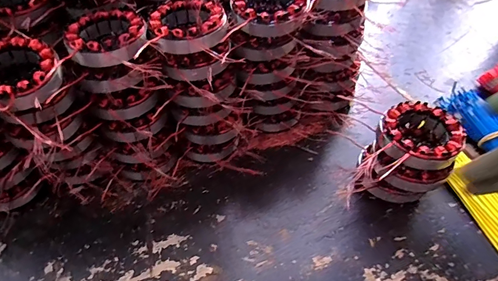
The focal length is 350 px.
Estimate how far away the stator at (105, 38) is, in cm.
38.8
